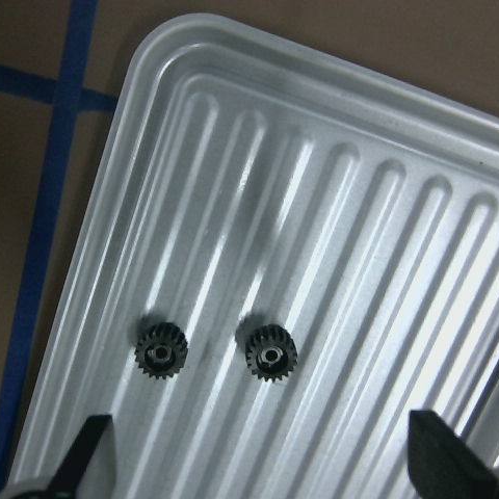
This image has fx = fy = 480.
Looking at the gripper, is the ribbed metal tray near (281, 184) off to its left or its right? right
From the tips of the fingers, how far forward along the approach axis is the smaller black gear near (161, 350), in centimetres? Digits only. 5.0
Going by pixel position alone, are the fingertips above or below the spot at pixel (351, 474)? above
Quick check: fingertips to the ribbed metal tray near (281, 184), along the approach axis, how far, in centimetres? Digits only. 4.8
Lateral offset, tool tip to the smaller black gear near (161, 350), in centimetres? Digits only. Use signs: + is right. -3.8
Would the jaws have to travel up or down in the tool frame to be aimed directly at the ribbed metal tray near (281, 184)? up
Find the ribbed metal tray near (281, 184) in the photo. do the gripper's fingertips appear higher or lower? lower
